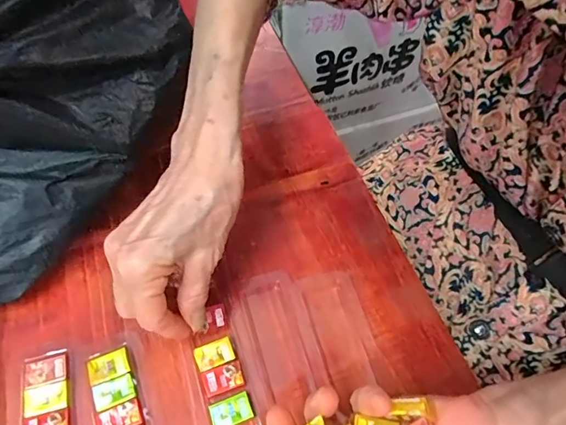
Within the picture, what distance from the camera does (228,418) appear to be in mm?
267

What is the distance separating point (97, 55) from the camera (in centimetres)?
30.3

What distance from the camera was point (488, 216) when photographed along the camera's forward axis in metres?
0.319

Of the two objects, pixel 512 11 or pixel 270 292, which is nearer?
pixel 512 11

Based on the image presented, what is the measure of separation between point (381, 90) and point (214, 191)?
0.708 metres

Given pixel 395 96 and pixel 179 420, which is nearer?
pixel 179 420

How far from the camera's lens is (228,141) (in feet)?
0.839

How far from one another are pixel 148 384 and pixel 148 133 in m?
0.182

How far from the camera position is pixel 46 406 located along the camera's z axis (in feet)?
0.887

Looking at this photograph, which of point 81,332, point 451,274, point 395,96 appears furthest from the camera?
point 395,96

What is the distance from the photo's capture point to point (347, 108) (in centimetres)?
87.6

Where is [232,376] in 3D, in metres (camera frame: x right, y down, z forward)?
(-0.033, 0.108, 0.281)

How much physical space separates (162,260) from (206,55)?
13.9 cm

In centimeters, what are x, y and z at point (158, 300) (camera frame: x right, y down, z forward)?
(-7.2, 5.1, 24.6)

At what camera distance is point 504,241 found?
307 mm

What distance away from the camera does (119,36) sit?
324mm

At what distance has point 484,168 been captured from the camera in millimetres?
301

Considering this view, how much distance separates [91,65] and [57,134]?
0.179ft

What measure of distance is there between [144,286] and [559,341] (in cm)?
27.9

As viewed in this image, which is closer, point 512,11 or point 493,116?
point 512,11

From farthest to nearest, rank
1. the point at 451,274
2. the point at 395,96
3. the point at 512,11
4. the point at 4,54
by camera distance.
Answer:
the point at 395,96 → the point at 451,274 → the point at 4,54 → the point at 512,11

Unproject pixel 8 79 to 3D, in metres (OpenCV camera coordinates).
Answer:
(-0.172, -0.083, 0.267)

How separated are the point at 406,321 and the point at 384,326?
17 mm
